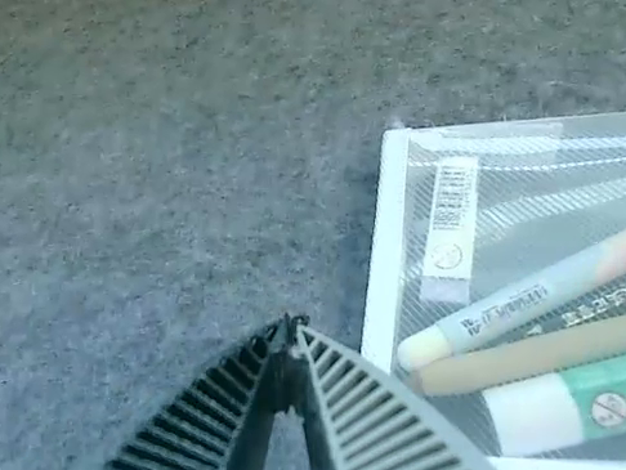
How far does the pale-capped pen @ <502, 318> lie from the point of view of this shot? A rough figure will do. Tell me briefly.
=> The range from the camera to the pale-capped pen @ <502, 318> is 0.17 metres.
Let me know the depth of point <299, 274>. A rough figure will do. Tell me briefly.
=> Relative to the camera, point <299, 274> sits at a depth of 0.22 metres.
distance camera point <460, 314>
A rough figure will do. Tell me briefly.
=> Point <460, 314> is at a depth of 0.18 metres.
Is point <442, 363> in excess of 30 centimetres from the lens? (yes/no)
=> no
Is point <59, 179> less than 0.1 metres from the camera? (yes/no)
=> no
